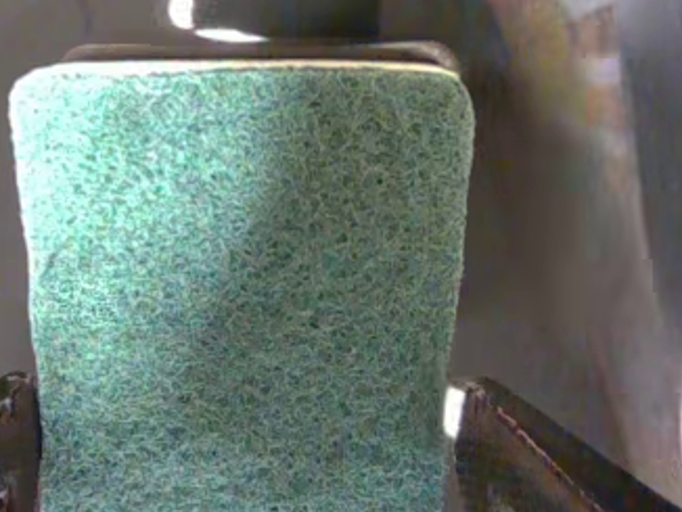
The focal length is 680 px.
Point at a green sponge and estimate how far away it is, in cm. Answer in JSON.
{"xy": [241, 293], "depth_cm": 8.3}
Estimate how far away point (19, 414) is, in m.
0.088
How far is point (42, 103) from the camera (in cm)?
7.8
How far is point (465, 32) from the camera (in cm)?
11.0
